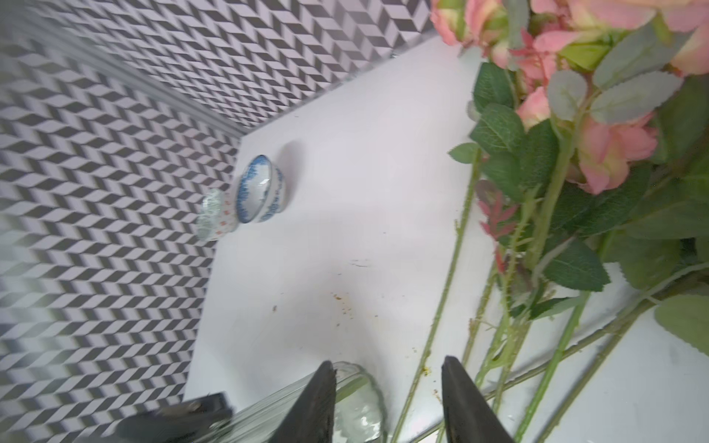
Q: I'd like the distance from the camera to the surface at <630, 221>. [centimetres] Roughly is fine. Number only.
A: 15
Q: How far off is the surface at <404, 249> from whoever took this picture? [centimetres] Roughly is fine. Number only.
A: 28
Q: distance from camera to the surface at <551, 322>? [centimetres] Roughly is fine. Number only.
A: 19
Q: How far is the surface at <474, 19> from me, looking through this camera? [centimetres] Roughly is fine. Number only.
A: 20
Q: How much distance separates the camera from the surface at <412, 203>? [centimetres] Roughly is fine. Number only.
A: 29
